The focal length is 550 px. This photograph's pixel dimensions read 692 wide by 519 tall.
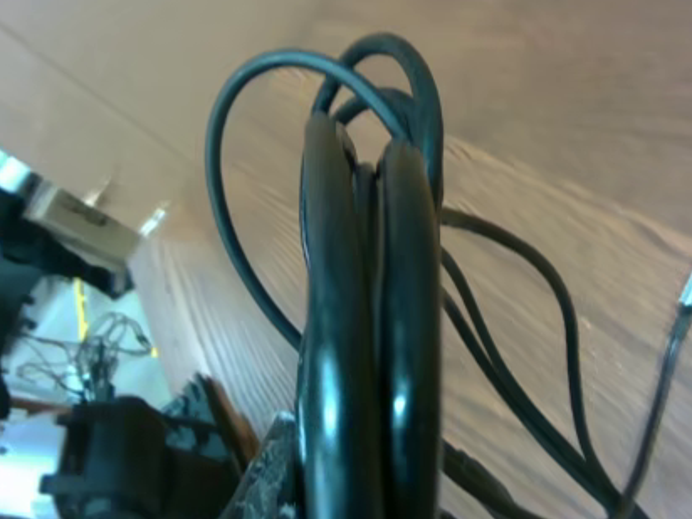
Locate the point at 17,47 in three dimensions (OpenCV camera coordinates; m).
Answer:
(-0.454, -0.293, 0.742)

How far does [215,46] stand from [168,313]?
0.427 m

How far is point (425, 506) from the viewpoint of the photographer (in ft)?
0.210

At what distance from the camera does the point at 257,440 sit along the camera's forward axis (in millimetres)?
518

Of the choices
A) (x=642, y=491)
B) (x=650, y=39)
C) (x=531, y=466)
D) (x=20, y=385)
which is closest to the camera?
(x=642, y=491)

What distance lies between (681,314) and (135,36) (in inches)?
31.03

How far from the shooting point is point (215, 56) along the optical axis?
2.826 ft

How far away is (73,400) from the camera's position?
269.1 cm

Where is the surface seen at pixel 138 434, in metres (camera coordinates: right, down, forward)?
(-0.153, 0.128, 0.405)

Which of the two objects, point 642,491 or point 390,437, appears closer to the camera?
point 390,437

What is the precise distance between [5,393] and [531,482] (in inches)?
74.07

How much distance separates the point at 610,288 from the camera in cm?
36.7

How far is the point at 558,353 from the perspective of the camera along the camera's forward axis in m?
0.370

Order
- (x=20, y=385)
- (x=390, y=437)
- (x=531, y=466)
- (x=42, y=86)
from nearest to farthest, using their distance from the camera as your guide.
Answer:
(x=390, y=437)
(x=531, y=466)
(x=42, y=86)
(x=20, y=385)

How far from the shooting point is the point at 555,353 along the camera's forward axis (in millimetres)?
371

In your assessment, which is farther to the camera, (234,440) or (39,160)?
(39,160)

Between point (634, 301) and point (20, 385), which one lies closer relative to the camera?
point (634, 301)

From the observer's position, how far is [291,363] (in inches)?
21.22

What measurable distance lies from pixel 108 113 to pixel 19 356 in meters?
2.944

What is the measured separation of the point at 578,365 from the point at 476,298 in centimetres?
9.9

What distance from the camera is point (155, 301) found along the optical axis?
0.794m

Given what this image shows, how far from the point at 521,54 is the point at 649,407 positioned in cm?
35.8

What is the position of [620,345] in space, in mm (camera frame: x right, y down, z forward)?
(175, 54, 346)
